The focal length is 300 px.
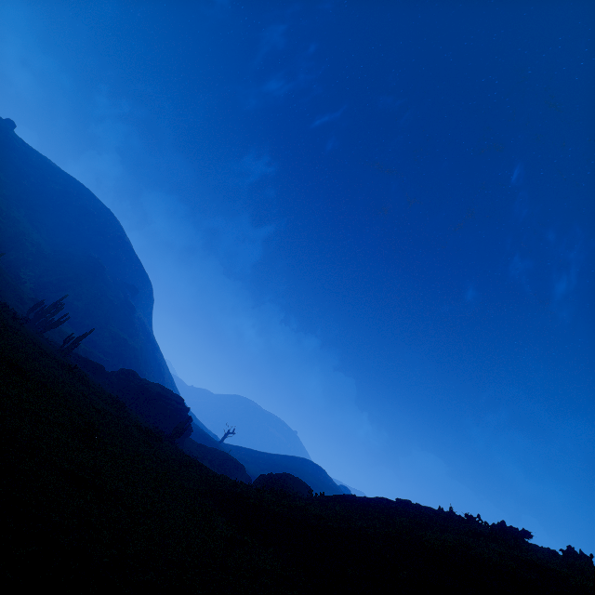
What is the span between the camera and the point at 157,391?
42.3 metres

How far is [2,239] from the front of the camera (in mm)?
63562

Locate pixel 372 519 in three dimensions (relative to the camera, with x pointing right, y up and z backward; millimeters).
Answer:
(2903, -8600, -11539)

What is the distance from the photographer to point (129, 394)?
39438mm

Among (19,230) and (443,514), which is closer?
(443,514)

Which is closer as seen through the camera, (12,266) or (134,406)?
(134,406)

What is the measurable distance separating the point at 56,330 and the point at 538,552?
2604 inches

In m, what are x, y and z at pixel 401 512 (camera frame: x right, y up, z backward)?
(4.45, -9.24, -12.77)

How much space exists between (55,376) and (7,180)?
98.9 metres

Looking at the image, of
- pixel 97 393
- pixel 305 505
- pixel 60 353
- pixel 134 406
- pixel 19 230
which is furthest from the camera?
pixel 19 230

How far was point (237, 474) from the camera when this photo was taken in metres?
47.9

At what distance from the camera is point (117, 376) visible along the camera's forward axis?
4353 cm

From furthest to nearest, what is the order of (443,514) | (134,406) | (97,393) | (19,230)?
(19,230)
(134,406)
(97,393)
(443,514)

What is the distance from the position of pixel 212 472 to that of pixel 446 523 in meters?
10.5

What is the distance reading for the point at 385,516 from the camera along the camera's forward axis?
11.9 metres

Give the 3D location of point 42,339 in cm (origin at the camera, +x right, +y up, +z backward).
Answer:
(-2552, -423, -2975)

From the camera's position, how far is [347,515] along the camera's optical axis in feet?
40.0

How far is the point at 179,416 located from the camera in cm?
4381

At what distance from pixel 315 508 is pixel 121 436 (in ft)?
25.5

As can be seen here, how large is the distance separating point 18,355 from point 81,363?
111 feet

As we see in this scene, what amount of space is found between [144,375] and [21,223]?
1867 inches

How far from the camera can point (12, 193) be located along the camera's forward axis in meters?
77.1

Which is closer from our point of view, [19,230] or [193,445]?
[193,445]
